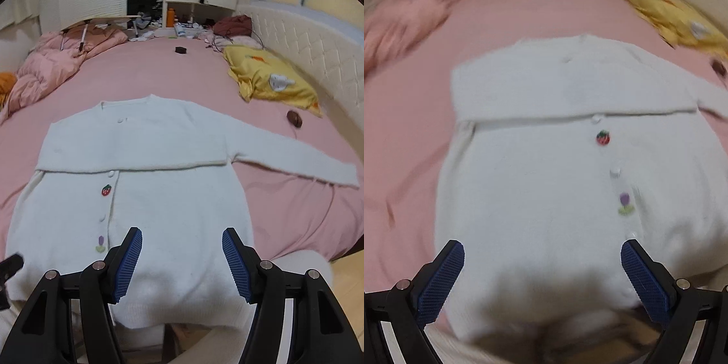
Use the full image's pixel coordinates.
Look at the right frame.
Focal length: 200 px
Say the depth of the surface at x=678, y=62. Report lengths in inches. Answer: ~15.0 inches
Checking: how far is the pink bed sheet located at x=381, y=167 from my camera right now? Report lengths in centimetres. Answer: ~26.2 centimetres
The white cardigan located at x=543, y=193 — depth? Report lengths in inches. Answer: ~9.4 inches
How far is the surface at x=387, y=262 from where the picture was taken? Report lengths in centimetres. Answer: ~20.0 centimetres
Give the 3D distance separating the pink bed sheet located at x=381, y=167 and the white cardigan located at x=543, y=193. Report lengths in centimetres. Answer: ~29.0 centimetres
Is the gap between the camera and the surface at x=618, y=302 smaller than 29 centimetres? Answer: Yes
